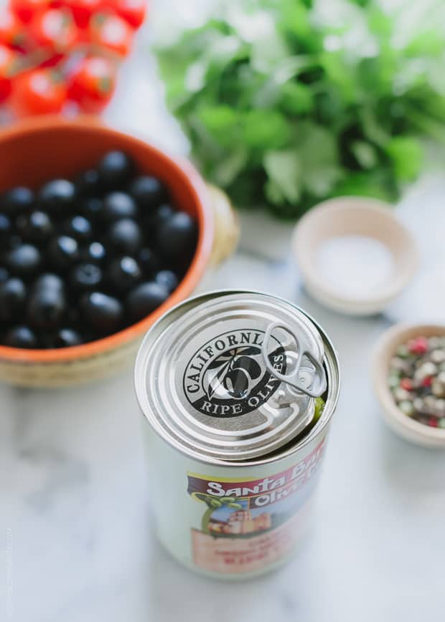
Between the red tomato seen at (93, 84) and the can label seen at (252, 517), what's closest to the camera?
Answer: can label
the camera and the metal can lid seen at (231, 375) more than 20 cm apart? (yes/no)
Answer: Yes
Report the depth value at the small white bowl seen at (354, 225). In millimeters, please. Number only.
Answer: 558
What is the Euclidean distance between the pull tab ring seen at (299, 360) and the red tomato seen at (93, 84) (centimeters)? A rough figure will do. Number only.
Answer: 30
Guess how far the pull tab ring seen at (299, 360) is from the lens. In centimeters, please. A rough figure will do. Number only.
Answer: 37
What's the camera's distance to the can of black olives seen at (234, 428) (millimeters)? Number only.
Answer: 370
